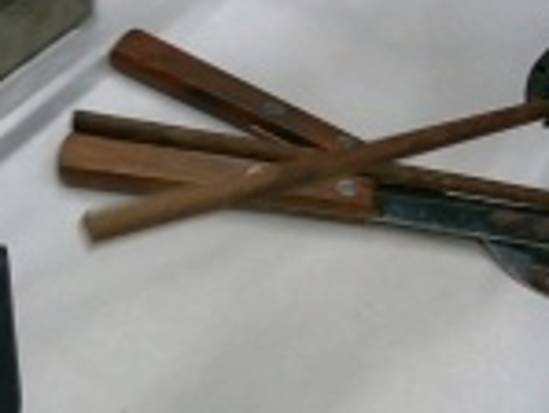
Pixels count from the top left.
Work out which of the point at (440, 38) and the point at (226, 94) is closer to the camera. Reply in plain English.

The point at (226, 94) is closer to the camera.

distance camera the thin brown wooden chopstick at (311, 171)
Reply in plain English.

9.8 inches.

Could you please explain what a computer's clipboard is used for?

It temporarily holds copied or cut content so that it can be pasted elsewhere.

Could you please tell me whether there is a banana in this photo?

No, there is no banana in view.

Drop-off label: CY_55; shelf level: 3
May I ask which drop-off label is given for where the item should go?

The drop-off label is CY_55.

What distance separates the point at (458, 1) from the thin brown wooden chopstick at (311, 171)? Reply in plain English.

Around 5.3 inches.

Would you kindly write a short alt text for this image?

Wooden-handled utensils and thin wooden sticks lie crossed on a white surface.

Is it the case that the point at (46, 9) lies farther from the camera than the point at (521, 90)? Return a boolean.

False

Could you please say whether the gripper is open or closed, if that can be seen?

It can't be clearly seen.

